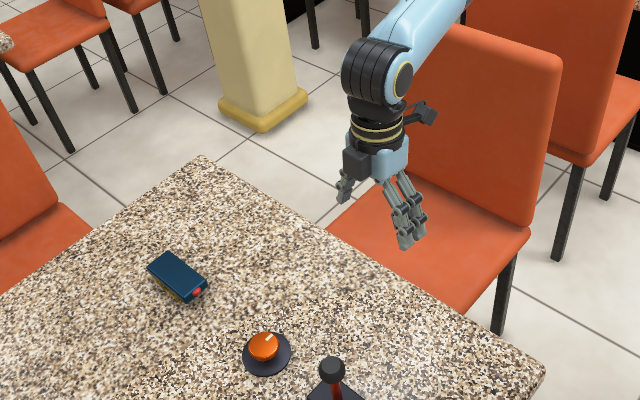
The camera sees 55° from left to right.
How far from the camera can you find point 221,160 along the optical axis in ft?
8.71

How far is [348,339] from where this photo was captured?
1109 millimetres

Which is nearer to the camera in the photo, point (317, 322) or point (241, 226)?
point (317, 322)

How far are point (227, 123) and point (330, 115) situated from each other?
0.48m

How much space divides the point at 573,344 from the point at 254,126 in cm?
156.8

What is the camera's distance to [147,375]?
3.624 feet

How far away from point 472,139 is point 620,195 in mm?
1090

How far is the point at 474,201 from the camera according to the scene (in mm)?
1598

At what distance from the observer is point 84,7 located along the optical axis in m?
2.64

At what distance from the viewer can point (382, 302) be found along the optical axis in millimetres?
1157

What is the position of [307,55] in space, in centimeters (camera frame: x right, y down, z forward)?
(-6.5, -75.1, 316.7)

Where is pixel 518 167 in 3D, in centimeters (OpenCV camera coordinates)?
(46.2, -7.6, 141.6)

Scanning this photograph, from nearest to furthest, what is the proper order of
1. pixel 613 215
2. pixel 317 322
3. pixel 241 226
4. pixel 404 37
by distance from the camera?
1. pixel 404 37
2. pixel 317 322
3. pixel 241 226
4. pixel 613 215

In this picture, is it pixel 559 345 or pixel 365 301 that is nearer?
pixel 365 301

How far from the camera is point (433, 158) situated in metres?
1.61

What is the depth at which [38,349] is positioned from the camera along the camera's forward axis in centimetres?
117.2

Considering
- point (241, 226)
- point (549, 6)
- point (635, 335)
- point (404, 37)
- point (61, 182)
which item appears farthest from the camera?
point (61, 182)

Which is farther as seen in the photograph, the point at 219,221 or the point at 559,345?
the point at 559,345

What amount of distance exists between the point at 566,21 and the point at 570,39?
0.05m

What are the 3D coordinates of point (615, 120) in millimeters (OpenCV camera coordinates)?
(873, -235, 1800)

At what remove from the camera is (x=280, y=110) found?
9.002 ft

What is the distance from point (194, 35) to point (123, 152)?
1.00 meters

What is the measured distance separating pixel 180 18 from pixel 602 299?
9.097ft
